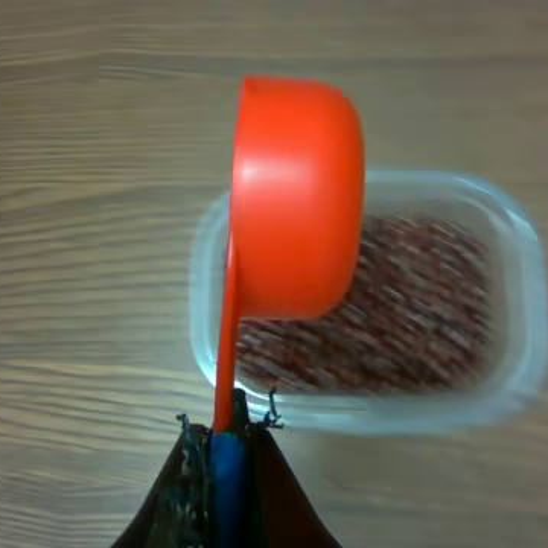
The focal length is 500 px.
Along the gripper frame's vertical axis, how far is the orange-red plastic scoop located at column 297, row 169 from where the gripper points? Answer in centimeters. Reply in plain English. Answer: Go 4.8 cm up.
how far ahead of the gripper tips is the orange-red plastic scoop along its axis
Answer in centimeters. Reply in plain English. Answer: Something like 2.9 cm.
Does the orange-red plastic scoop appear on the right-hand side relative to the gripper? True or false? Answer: True.
